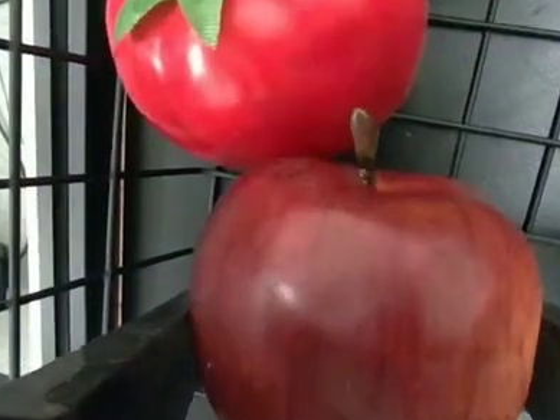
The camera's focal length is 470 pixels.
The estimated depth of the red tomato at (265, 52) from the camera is 8.6 cm.
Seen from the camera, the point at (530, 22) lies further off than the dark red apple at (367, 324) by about 6.1 cm.
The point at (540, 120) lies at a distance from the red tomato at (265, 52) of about 9.0 cm.
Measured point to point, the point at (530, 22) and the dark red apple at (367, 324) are 10.9 cm apart.
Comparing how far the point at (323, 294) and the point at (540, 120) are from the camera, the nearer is the point at (323, 294).
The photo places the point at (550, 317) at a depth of 8.3 cm.
